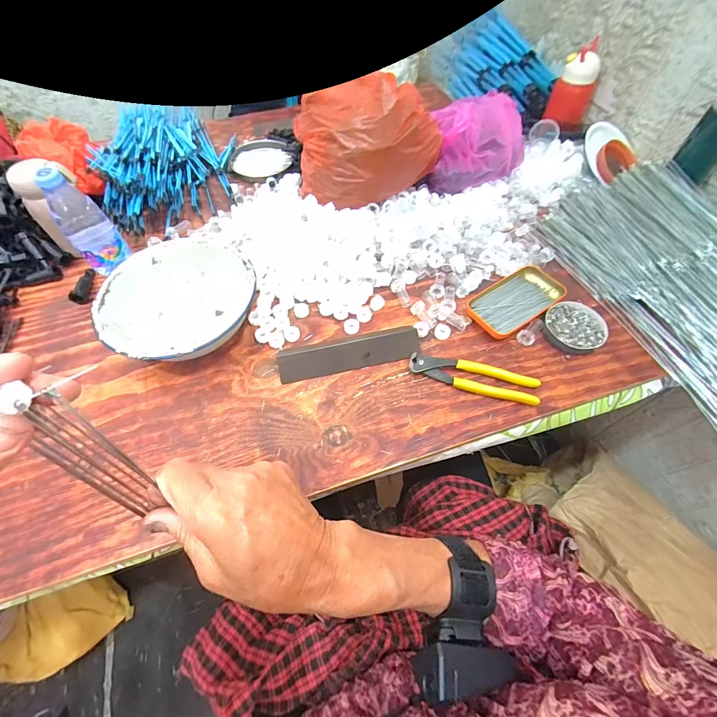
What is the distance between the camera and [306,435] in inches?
17.19

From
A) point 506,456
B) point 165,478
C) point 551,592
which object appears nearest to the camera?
point 165,478

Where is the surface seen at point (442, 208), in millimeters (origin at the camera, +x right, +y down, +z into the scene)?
(140, -250, 597)

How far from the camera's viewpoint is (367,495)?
1.063 meters

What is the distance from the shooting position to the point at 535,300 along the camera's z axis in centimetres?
53.5

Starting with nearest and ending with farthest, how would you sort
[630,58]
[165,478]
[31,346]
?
[165,478], [31,346], [630,58]

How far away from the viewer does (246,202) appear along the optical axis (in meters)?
0.657

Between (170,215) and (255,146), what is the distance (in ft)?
0.844

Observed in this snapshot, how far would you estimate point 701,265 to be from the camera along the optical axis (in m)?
0.534

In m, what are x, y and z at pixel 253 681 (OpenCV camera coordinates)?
(-0.114, 0.353, 0.382)

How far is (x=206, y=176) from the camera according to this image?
2.285 ft

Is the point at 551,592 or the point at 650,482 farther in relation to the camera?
the point at 650,482

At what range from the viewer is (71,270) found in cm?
59.2

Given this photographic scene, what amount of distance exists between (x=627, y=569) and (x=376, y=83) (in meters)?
0.950

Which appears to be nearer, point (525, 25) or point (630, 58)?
point (630, 58)

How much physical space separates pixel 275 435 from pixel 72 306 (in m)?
0.405

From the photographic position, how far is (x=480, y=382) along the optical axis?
47.0cm

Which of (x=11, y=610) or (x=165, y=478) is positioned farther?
(x=11, y=610)

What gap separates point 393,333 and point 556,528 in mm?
396

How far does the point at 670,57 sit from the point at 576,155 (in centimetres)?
18.6

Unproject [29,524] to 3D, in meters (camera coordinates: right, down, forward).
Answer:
(-0.364, 0.184, 0.385)

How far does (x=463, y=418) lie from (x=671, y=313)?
0.355m

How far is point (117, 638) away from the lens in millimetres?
904
